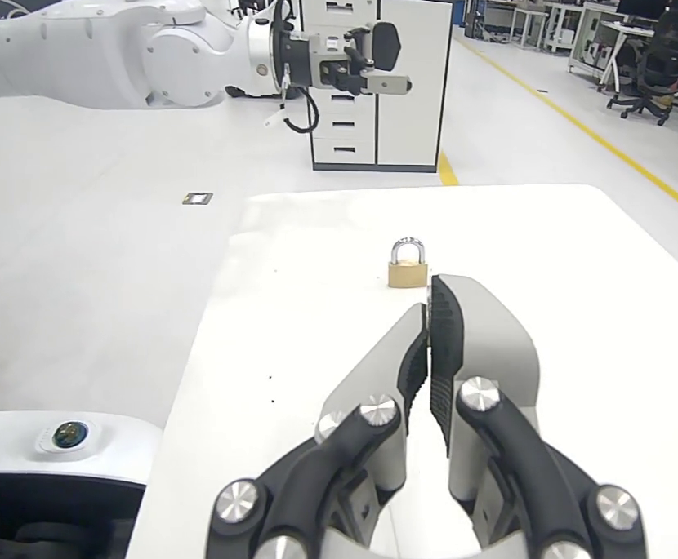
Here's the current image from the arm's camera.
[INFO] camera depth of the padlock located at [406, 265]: 43 centimeters.
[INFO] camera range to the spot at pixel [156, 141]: 284 centimeters.
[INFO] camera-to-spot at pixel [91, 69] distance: 45 centimeters.
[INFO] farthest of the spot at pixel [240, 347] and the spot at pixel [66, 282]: The spot at pixel [66, 282].
